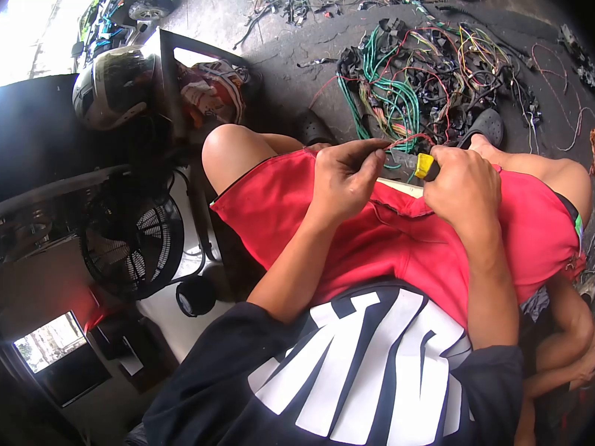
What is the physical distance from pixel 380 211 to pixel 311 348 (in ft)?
0.74

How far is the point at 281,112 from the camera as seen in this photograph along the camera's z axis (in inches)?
33.87

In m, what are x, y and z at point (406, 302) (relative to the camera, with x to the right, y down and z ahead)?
(0.134, 0.096, 0.246)

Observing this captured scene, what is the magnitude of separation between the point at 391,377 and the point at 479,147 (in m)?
0.61

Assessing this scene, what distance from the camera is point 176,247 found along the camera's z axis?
105.5cm

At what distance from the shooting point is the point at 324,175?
240mm

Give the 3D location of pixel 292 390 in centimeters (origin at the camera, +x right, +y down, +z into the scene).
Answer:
(-0.2, 16.0, 17.8)

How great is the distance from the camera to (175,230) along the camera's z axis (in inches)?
41.18

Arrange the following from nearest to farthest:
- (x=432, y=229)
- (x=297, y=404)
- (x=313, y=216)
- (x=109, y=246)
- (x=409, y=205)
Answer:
(x=297, y=404)
(x=313, y=216)
(x=432, y=229)
(x=409, y=205)
(x=109, y=246)

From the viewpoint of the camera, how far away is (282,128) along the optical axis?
2.911 feet

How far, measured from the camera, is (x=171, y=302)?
6.544ft

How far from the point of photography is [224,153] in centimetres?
32.7

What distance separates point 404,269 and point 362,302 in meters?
0.07

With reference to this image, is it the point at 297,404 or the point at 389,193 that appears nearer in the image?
the point at 297,404

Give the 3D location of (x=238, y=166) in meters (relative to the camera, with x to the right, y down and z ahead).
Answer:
(-0.085, -0.084, 0.323)

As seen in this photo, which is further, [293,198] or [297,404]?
[293,198]

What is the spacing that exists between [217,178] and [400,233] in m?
0.30

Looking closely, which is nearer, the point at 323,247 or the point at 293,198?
the point at 323,247

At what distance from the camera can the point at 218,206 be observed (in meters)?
0.31

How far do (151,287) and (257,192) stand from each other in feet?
3.22

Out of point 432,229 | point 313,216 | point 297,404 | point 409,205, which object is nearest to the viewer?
point 297,404

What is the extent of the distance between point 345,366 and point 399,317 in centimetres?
9.1

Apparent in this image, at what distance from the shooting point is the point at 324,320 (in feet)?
1.00
